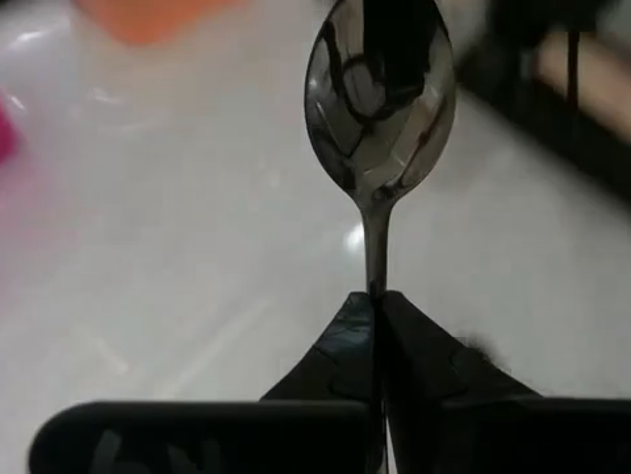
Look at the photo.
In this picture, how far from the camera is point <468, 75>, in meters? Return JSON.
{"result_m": 0.407}
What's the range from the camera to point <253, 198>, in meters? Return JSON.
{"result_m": 0.339}
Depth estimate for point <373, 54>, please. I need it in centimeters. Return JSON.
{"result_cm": 9.8}
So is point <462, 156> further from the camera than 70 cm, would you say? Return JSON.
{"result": false}
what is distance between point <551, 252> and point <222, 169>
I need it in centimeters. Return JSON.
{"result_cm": 27.9}
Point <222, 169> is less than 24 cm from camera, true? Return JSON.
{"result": false}
